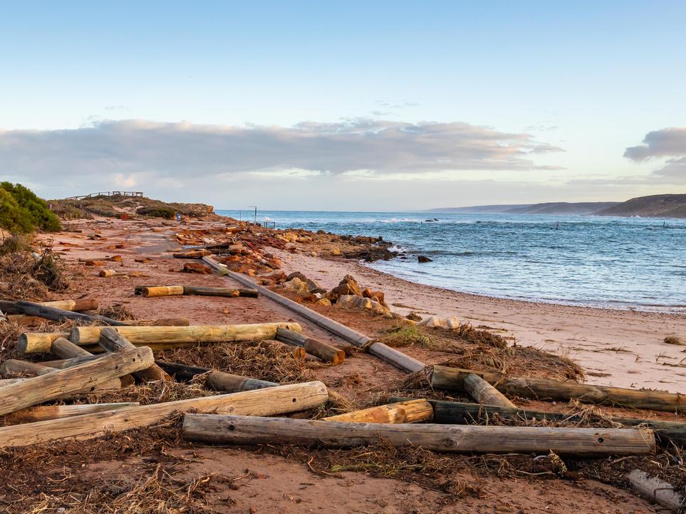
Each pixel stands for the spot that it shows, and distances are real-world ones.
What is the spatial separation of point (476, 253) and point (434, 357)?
1104 inches

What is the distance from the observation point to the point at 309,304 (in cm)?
1102

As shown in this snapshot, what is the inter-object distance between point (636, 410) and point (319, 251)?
25495 millimetres

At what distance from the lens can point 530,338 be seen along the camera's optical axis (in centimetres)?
1014

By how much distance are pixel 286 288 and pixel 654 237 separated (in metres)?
52.5

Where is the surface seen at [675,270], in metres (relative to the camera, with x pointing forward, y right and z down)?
(24.93, 14.81, 0.59)

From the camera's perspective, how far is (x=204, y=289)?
11.2 metres

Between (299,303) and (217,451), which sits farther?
(299,303)

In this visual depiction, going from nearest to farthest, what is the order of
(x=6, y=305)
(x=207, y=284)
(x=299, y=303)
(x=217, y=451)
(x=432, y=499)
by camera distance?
(x=432, y=499) → (x=217, y=451) → (x=6, y=305) → (x=299, y=303) → (x=207, y=284)

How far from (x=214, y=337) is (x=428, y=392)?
278 cm

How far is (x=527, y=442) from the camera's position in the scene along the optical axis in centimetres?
405

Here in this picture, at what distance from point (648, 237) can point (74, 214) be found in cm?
5044

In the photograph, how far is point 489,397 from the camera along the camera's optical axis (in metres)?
4.92

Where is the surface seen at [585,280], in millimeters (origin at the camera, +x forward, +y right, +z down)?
(21232, 9148, 879)

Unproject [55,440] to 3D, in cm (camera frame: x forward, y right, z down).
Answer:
(409, -201, 129)

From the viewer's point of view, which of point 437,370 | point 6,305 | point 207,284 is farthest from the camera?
point 207,284

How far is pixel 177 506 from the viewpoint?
328cm

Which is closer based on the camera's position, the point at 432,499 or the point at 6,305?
the point at 432,499

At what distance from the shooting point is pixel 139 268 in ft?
49.9

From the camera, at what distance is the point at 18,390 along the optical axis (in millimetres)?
4376

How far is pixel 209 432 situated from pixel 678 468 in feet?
10.6

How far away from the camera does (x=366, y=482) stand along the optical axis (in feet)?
12.3

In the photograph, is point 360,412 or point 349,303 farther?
point 349,303
